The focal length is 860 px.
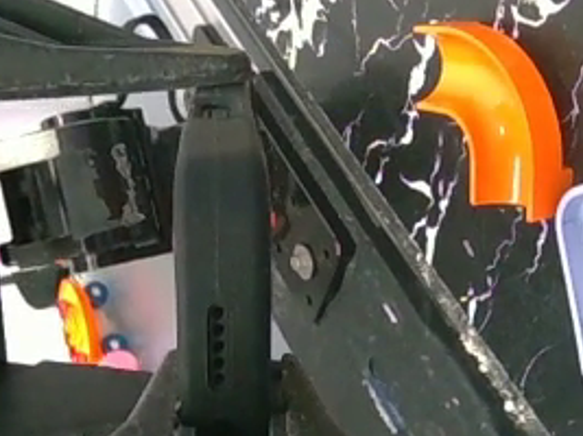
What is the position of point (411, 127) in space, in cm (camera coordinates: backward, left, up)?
(-37.4, -5.1, 3.9)

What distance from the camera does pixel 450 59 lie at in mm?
322

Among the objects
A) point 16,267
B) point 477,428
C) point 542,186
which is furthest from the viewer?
point 16,267

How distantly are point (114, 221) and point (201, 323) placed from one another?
33.1 centimetres

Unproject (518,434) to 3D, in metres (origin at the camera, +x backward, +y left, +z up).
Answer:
(-0.365, -0.097, -0.093)

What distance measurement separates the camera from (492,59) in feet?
0.980

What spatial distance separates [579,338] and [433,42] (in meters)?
0.132

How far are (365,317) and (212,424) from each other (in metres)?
0.349

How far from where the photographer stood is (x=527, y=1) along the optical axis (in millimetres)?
302

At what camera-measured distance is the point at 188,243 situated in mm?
103

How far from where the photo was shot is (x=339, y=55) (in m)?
0.414

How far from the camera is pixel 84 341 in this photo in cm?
86.4

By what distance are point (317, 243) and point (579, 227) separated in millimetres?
189

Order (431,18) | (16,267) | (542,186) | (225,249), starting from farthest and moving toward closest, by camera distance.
(16,267) → (431,18) → (542,186) → (225,249)

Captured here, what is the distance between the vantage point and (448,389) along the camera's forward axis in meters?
0.394

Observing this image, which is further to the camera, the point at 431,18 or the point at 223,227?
the point at 431,18

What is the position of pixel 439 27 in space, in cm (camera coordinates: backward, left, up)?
(-31.4, -5.3, 6.8)

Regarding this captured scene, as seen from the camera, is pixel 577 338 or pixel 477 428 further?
pixel 477 428

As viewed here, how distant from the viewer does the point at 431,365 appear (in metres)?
0.403

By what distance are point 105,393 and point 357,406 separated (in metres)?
0.274

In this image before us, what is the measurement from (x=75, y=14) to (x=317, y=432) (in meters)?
0.136

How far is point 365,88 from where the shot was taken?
40.0 centimetres

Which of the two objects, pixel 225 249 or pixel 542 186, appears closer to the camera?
pixel 225 249
